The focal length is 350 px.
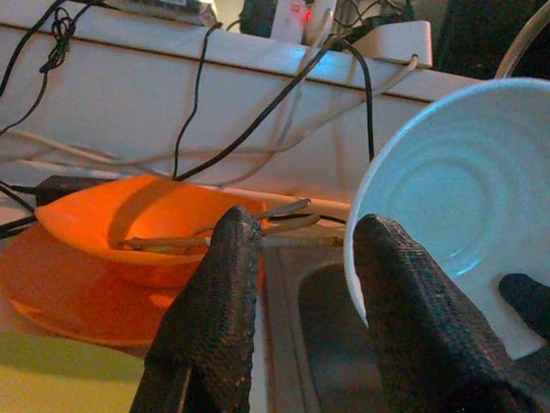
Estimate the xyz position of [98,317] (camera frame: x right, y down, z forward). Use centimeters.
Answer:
(-13.0, 7.7, 25.0)

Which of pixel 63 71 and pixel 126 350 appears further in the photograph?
pixel 63 71

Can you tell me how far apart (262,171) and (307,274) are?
0.171m

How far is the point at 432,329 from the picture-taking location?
0.059 metres

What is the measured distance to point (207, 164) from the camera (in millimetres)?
411

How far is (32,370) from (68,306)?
0.063 metres

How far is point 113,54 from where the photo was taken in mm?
413

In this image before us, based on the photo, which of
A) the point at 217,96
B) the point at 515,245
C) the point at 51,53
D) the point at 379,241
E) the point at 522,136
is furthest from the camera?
the point at 217,96

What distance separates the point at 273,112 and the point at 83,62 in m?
0.238

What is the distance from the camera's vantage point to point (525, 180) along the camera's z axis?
0.567 ft

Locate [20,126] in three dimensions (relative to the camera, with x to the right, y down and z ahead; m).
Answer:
(-0.327, -0.108, 0.435)

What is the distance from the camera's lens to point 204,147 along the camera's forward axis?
1.495 ft

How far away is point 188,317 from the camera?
0.062 meters

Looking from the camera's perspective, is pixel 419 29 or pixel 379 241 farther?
pixel 419 29

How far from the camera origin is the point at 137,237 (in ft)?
1.155

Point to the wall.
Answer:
(130, 95)

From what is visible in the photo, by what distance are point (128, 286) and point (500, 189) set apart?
0.281 m

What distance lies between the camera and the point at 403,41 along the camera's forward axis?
41.0 cm
